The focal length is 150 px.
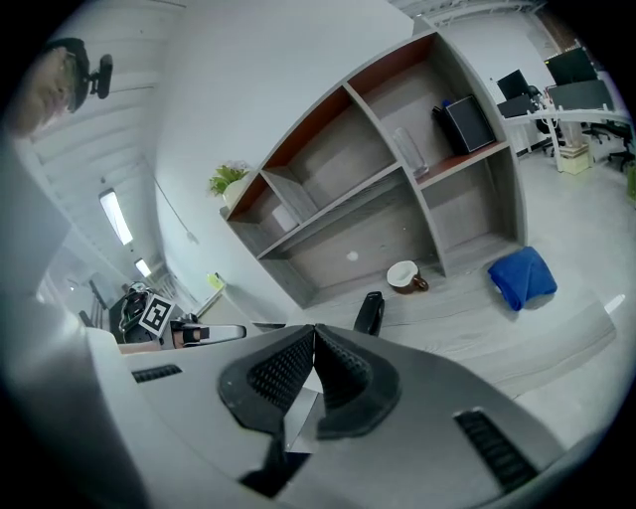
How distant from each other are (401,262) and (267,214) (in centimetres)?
57.4

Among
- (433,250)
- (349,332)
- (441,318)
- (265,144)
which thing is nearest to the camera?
(349,332)

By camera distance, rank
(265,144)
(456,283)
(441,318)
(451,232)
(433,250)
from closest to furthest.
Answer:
(441,318), (456,283), (451,232), (433,250), (265,144)

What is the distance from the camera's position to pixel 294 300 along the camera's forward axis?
2.281 feet

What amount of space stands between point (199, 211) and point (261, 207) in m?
0.74

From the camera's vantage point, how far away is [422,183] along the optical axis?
0.27 metres

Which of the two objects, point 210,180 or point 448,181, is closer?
point 448,181

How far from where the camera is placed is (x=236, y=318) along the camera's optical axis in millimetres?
1121

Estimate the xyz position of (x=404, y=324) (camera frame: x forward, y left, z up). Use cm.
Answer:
(33.9, -22.3, -18.5)

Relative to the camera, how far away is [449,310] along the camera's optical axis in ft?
0.92

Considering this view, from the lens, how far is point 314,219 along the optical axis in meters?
0.42

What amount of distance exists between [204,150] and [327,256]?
90.5 centimetres

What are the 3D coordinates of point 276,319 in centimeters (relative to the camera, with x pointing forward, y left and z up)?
(144.8, 43.9, -68.4)

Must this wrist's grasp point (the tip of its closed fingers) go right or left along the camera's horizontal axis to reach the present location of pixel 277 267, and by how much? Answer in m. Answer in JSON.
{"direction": "left", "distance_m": 0.188}

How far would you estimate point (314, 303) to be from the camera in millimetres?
701

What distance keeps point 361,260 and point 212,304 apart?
115.5 cm

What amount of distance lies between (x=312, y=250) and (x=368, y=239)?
24.9cm

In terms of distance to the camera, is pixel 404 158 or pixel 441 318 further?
pixel 404 158

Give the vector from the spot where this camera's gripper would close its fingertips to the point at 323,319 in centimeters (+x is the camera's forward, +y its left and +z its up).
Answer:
(46.1, -2.4, -21.0)

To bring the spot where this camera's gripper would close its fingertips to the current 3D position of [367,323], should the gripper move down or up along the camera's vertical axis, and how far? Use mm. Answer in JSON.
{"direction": "down", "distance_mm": 124}

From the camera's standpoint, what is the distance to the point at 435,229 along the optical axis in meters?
0.30

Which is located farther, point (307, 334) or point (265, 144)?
point (265, 144)

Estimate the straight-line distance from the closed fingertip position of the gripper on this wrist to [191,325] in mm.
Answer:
232

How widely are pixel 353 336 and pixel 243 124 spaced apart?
0.79 m

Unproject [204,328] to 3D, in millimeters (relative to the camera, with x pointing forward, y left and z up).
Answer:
(194, 187, -122)

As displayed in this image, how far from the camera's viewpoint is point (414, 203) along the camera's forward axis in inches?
15.98

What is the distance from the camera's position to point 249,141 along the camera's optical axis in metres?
0.51
